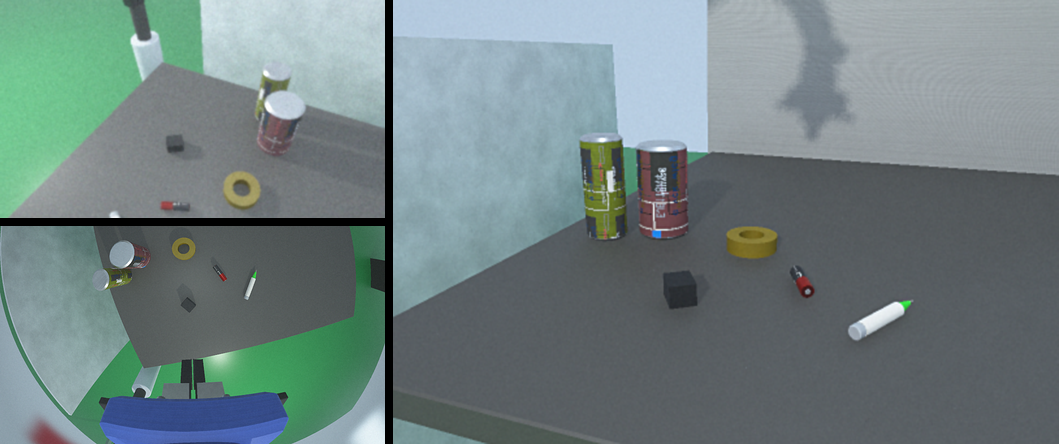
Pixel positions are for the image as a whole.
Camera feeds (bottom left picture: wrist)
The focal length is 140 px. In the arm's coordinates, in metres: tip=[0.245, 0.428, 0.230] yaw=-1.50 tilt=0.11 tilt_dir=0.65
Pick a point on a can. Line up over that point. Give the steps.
Can: at (129, 255)
Spot straight below the gripper: (196, 297)
Offset right in the picture ≈ -0.142 m
Offset up in the picture ≈ 0.123 m
Picture right, in the arm's axes = (cos(yaw), sin(yaw)) = (cos(-1.50), sin(-1.50)) = (0.071, -0.997)
Picture up, in the arm's axes = (-sin(yaw), cos(yaw)) = (0.997, 0.071)
Move = offset right · picture right + offset up · picture up = -0.142 · (0.071, -0.997) + 0.123 · (0.997, 0.071) = (0.113, 0.150) m
New position = tip + move = (0.245, 0.428) + (0.113, 0.150) = (0.358, 0.578) m
Length of the move = √(0.113² + 0.150²) = 0.188 m
Lined up to begin with (within 0.02 m)? 0.188 ≥ 0.02, so no
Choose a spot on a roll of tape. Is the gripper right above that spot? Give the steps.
Roll of tape: at (180, 243)
Spot straight below the gripper: (196, 297)
Offset right in the picture ≈ -0.041 m
Offset up in the picture ≈ 0.159 m
Picture right, in the arm's axes = (cos(yaw), sin(yaw)) = (cos(-1.50), sin(-1.50)) = (0.071, -0.997)
Picture up, in the arm's axes = (-sin(yaw), cos(yaw)) = (0.997, 0.071)
Move = offset right · picture right + offset up · picture up = -0.041 · (0.071, -0.997) + 0.159 · (0.997, 0.071) = (0.156, 0.052) m
New position = tip + move = (0.245, 0.428) + (0.156, 0.052) = (0.401, 0.480) m
Length of the move = √(0.156² + 0.052²) = 0.164 m
Lined up (within 0.02 m)? 0.164 ≥ 0.02, so no
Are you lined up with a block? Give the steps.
Block: at (188, 304)
Spot straight below the gripper: (196, 297)
Offset right in the picture ≈ -0.025 m
Offset up in the picture ≈ -0.015 m
Picture right, in the arm's axes = (cos(yaw), sin(yaw)) = (cos(-1.50), sin(-1.50)) = (0.071, -0.997)
Picture up, in the arm's axes = (-sin(yaw), cos(yaw)) = (0.997, 0.071)
Move = offset right · picture right + offset up · picture up = -0.025 · (0.071, -0.997) + (-0.015) · (0.997, 0.071) = (-0.017, 0.024) m
New position = tip + move = (0.245, 0.428) + (-0.017, 0.024) = (0.228, 0.452) m
Length of the move = √((-0.017)² + 0.024²) = 0.029 m
Lined up (within 0.02 m)? 0.029 ≥ 0.02, so no
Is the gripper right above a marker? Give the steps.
Marker: at (250, 286)
Spot straight below the gripper: (196, 297)
Offset right in the picture ≈ 0.154 m
Offset up in the picture ≈ 0.040 m
Picture right, in the arm's axes = (cos(yaw), sin(yaw)) = (cos(-1.50), sin(-1.50)) = (0.071, -0.997)
Picture up, in the arm's axes = (-sin(yaw), cos(yaw)) = (0.997, 0.071)
Move = offset right · picture right + offset up · picture up = 0.154 · (0.071, -0.997) + 0.040 · (0.997, 0.071) = (0.051, -0.151) m
New position = tip + move = (0.245, 0.428) + (0.051, -0.151) = (0.296, 0.277) m
Length of the move = √(0.051² + (-0.151)²) = 0.159 m
Lined up (within 0.02 m)? 0.159 ≥ 0.02, so no
